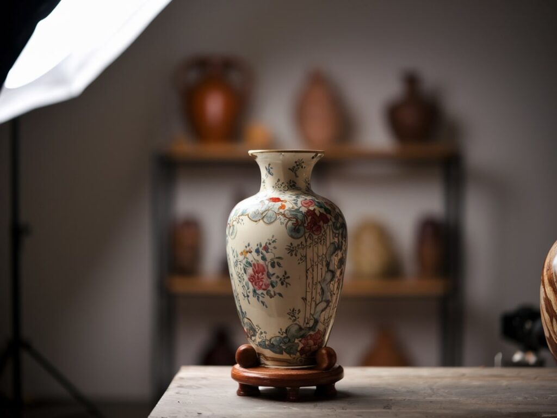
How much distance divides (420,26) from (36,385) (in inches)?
97.2

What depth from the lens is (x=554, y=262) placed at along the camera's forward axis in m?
1.12

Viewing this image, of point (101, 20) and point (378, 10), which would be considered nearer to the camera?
point (101, 20)

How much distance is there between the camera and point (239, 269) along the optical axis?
3.98 feet

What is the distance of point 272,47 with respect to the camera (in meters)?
3.13

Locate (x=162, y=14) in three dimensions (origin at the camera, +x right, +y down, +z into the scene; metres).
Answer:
(-0.54, -0.91, 3.13)

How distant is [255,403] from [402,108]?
2058 mm

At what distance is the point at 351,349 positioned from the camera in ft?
10.2

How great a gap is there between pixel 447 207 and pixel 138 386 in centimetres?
167

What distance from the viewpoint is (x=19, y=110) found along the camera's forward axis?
2199mm

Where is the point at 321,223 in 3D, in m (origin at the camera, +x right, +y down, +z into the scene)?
(0.08, 0.03, 1.18)

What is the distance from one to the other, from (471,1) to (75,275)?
224 cm

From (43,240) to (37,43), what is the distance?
1.49 metres

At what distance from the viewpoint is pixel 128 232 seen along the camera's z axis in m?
3.16

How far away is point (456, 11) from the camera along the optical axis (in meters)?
3.09

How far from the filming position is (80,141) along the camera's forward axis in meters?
3.16

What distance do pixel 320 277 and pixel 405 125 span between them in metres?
1.91

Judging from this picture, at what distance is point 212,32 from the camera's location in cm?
314

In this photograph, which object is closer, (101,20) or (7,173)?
(101,20)

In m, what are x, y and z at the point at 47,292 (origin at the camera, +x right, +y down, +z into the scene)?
(-1.09, 0.40, 3.18)
